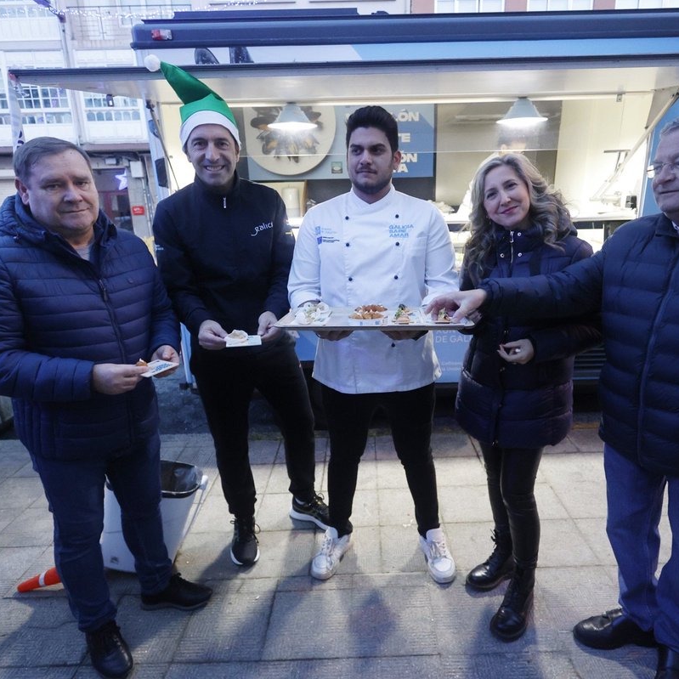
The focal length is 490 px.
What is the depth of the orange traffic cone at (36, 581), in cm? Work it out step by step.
Edge pixels: (16, 588), (59, 577)
Physical size ≈ 22.4 cm
Size in pixels = √((59 - 16)² + (588 - 577)²) = 44 px
Distance = focal length × physical size / size in pixels = 490 × 22.4 / 44 = 249.5 cm
